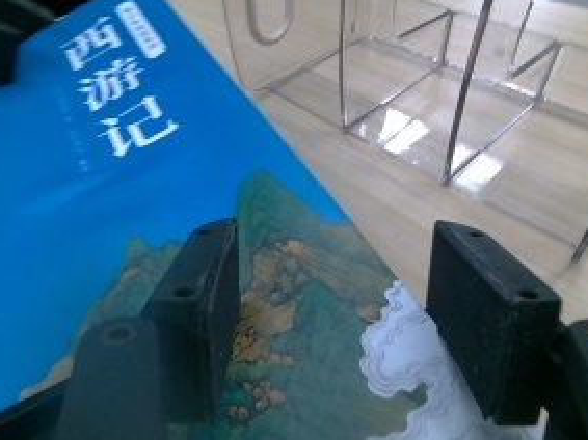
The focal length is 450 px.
Does point 524,380 or point 433,55 sit farther from the camera? That would be point 433,55.
Find which of point 393,268 and point 381,169 lies farther from the camera. Point 381,169 is more distant.
What is the depth value of point 38,11? I'd estimate 22 centimetres.
What's the as-the-crow-flies distance from point 524,380 to point 38,11? I'd say 25 centimetres.
What's the depth of point 489,23 in this frame? Looks like 21 centimetres.
Please verify whether the lens is less than 10 centimetres from point 42,92. No
